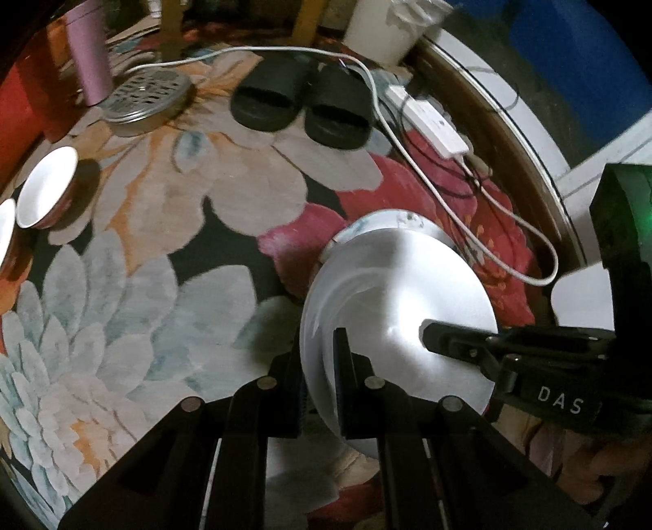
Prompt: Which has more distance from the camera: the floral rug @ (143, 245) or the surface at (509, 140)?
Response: The surface at (509, 140)

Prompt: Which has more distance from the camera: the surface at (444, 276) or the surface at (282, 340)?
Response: The surface at (282, 340)

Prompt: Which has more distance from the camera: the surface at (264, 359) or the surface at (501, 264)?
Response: The surface at (501, 264)

